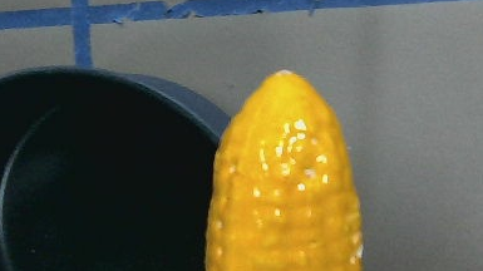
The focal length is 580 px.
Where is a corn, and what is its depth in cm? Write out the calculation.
Pixel: (284, 215)
Opposite edges: (209, 219), (359, 216)
Size in pixels = sqrt((359 - 209)^2 + (219 - 216)^2) = 150 px
True size: about 3.7 cm
Distance = focal length * true size / size in pixels = 580 * 3.7 / 150 = 14.3 cm
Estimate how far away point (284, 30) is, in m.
0.309
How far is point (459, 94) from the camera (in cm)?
29.8
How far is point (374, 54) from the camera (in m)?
0.303
